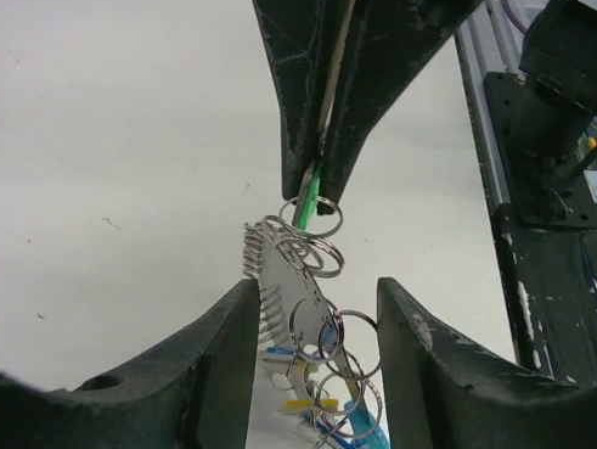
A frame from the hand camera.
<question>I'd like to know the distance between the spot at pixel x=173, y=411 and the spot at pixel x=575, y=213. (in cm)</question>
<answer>Around 41.0 centimeters</answer>
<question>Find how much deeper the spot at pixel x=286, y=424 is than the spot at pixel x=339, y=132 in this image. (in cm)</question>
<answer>Around 18.8 centimeters</answer>
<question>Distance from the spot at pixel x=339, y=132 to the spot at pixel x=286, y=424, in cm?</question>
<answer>Around 23.7 centimeters</answer>
